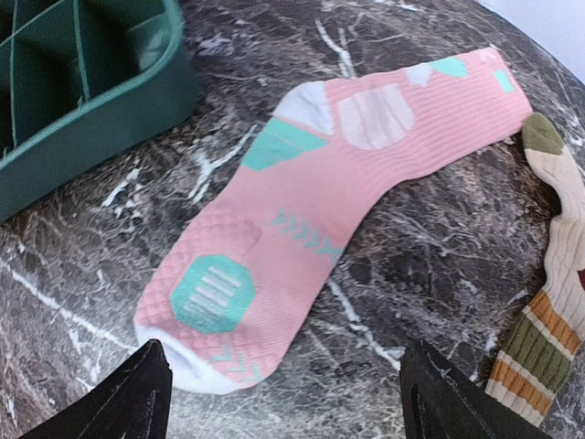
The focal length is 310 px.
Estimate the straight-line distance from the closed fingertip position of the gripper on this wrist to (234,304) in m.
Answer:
0.094

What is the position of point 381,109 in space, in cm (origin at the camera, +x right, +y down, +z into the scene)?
(6.9, -7.8, 20.6)

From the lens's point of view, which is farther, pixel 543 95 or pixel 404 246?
pixel 543 95

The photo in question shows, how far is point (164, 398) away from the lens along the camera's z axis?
0.083 meters

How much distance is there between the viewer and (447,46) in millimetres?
234

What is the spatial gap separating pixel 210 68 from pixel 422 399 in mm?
257

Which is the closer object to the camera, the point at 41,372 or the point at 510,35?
the point at 41,372

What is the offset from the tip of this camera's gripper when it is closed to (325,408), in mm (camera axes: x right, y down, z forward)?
(26, 69, 82)

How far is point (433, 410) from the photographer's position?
7.8 cm

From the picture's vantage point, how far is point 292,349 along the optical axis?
18.5 centimetres

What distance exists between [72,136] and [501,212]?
0.301 metres

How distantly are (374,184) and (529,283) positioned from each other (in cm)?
15.0

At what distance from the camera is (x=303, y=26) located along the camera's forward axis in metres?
0.239

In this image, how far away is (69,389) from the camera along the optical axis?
178mm

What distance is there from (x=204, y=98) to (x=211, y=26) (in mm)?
83

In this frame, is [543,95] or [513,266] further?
[543,95]

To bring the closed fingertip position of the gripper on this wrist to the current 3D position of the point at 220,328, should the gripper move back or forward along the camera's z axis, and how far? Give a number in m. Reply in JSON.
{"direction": "forward", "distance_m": 0.082}

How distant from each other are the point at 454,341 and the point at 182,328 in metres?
0.178

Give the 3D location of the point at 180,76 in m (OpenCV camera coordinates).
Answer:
(-0.063, -0.086, 0.169)

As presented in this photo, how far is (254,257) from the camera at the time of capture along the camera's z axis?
0.625ft

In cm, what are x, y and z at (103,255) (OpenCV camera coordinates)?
(-13.1, 2.6, 20.1)

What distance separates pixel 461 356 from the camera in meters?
0.179

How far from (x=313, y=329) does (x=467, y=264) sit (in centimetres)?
11.6

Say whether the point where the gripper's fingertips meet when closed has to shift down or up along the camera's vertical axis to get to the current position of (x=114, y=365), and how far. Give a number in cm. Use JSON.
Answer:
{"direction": "down", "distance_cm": 5.1}

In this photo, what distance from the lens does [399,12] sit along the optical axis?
24.3 cm
